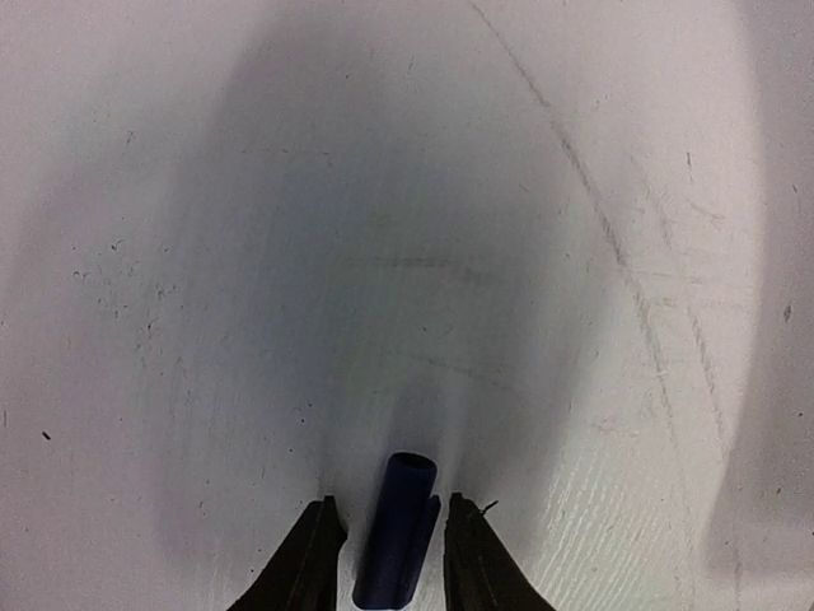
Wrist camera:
Prompt: Quick one: fingertip distance to the blue cap at <397, 535>? Tell me briefly.
Response: 5 mm.

